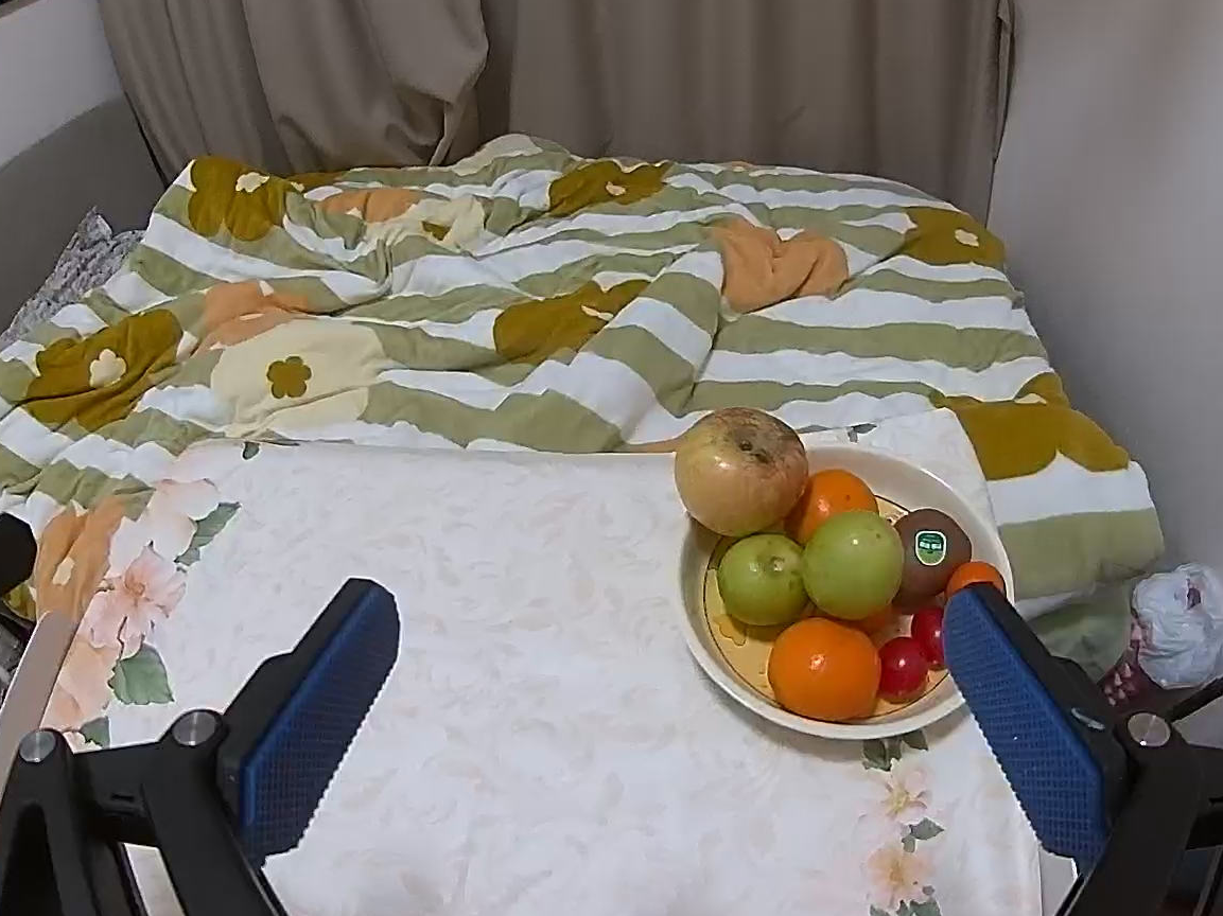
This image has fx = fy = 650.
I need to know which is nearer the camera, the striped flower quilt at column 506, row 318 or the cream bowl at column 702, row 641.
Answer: The cream bowl.
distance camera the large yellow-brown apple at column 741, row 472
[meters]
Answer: ~0.330 meters.
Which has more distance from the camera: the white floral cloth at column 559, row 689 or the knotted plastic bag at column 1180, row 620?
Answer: The knotted plastic bag.
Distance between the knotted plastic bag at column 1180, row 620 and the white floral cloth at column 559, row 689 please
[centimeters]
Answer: ~73.3 centimeters.
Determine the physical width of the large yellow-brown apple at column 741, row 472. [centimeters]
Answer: ~7.2 centimeters.
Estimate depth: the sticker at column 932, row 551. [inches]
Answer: ~13.2 inches.
